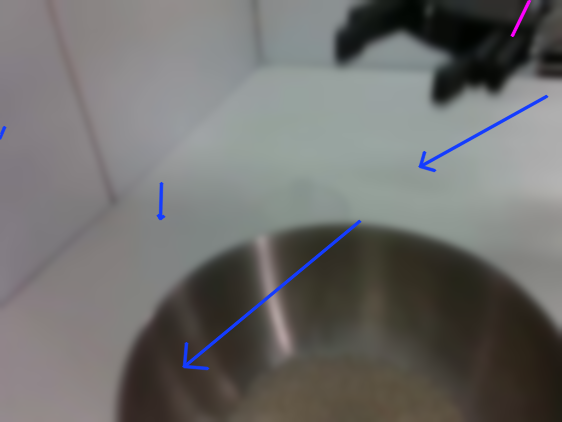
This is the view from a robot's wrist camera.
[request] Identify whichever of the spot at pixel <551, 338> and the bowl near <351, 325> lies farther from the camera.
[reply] bowl near <351, 325>
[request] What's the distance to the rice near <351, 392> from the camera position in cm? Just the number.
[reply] 34.5
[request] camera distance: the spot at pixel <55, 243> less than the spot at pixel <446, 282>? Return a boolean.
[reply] False
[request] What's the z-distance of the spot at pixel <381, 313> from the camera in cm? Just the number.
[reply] 35.7
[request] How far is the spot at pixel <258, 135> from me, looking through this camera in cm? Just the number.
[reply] 65.3
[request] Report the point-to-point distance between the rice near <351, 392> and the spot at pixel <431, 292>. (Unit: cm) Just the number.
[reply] 8.2
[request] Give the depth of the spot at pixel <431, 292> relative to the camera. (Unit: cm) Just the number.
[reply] 33.6
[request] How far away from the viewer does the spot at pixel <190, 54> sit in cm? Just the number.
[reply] 65.3
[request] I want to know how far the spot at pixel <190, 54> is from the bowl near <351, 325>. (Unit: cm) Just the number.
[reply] 42.3
